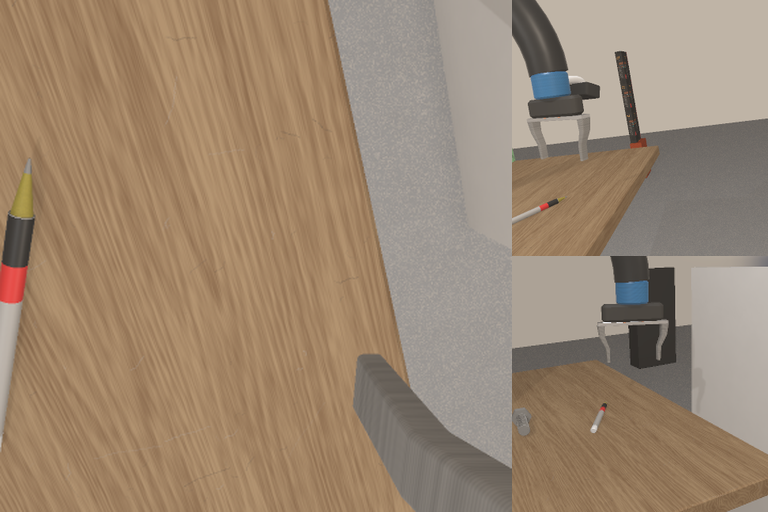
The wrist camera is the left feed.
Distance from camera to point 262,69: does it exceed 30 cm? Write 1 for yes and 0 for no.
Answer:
0
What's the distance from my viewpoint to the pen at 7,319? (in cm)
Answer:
I'd say 19 cm.
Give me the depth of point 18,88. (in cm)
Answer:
That's 17 cm.
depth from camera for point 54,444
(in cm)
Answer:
Its depth is about 22 cm.
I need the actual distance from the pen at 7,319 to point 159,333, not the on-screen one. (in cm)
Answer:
About 6 cm, straight-line.
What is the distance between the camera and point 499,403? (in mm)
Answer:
The depth is 1135 mm.
